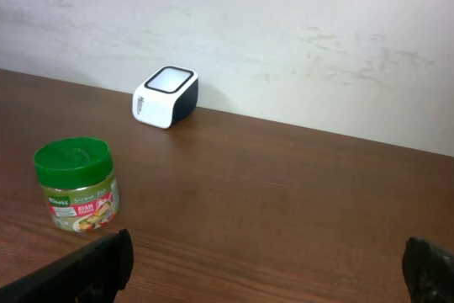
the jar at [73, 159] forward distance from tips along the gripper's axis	167mm
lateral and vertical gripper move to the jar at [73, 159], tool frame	left by 187mm and down by 48mm
